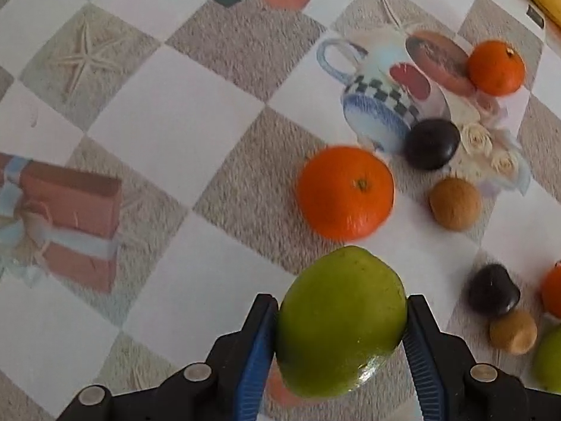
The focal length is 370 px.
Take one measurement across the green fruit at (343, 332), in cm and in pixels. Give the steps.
True size ≈ 3.5 cm
Edge pixels: (291, 284), (379, 365)
Size in pixels = √((379 − 291)² + (365 − 284)²) = 120 px
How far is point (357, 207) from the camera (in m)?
0.135
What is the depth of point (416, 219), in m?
0.176
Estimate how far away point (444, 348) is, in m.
0.085
